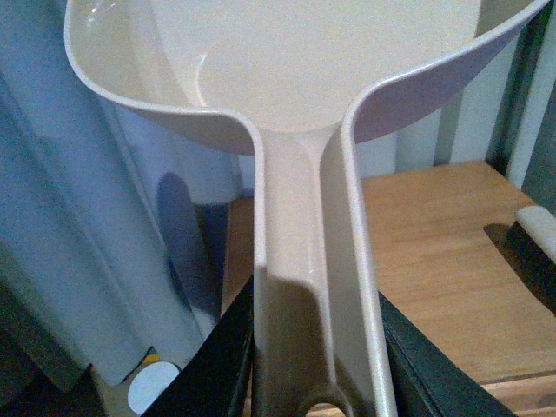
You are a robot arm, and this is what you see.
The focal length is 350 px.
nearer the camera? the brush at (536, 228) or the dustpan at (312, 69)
The dustpan.
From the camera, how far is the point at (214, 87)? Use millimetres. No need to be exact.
Approximately 201 mm.
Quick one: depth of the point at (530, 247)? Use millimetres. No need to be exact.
Approximately 458 mm.
